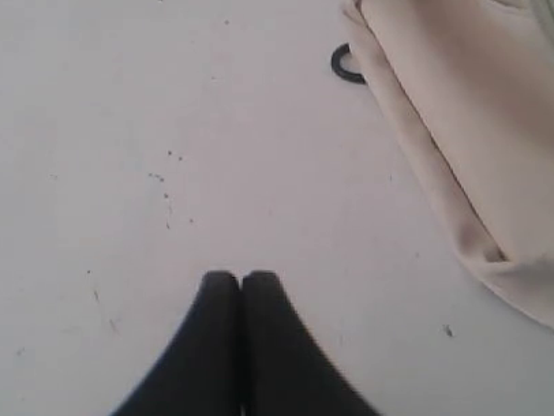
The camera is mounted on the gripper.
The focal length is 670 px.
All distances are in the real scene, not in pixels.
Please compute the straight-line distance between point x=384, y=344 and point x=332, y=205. Roughly 7.1 cm in a straight line.
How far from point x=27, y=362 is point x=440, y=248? Approximately 17.3 cm.
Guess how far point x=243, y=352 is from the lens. Around 9.1 cm.
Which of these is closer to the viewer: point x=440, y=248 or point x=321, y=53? It's point x=440, y=248.
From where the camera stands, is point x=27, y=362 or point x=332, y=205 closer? Should be point x=27, y=362.
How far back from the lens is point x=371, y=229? 30.2 cm, roughly.
